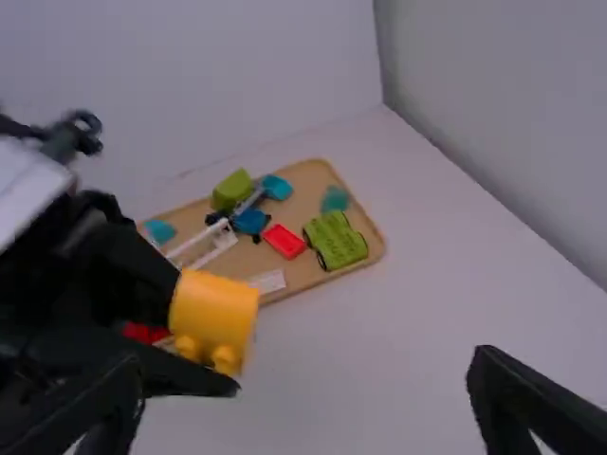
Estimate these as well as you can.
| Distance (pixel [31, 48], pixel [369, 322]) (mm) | 639 |
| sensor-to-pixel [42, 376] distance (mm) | 144 |
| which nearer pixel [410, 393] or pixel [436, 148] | pixel [410, 393] |
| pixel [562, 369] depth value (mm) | 331 |
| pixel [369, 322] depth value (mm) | 410 |
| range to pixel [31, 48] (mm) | 564 |
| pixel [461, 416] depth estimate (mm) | 322 |
